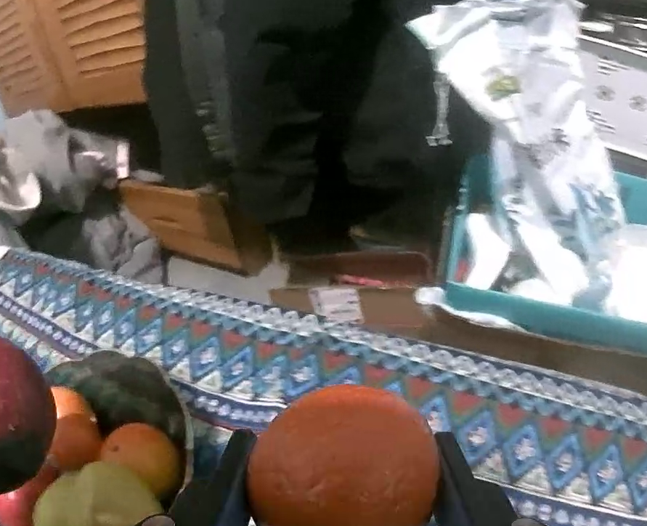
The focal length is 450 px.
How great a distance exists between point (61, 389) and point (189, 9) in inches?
17.93

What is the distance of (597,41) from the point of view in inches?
18.06

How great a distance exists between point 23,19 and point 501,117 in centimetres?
96.0

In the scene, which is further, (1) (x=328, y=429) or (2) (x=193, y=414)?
(2) (x=193, y=414)

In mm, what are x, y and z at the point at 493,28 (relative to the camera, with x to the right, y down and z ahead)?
(167, -246, 391)

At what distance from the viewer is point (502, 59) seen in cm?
39.1

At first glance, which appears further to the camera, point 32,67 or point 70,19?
point 32,67

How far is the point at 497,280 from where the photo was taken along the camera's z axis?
481mm

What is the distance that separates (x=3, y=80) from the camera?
0.892 meters

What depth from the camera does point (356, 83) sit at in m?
0.547

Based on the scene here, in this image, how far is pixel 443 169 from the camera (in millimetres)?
542

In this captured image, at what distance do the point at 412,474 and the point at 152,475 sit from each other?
249 mm

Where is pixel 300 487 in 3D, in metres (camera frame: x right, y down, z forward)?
(-0.005, 0.045, 0.083)

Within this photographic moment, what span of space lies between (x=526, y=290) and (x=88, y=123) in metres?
0.995

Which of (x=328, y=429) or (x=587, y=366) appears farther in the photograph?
(x=587, y=366)

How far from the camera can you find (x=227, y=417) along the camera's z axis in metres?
0.340

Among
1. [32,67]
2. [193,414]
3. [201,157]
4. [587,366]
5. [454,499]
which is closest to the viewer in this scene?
[454,499]

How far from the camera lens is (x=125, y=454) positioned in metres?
0.270

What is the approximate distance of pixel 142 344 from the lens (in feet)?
1.341

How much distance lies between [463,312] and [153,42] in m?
0.549

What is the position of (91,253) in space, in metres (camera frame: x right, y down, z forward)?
(-0.498, -0.034, 0.876)

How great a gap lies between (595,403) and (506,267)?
0.755 ft

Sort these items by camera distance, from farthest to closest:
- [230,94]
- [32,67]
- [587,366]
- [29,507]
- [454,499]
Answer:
[32,67] → [230,94] → [587,366] → [29,507] → [454,499]
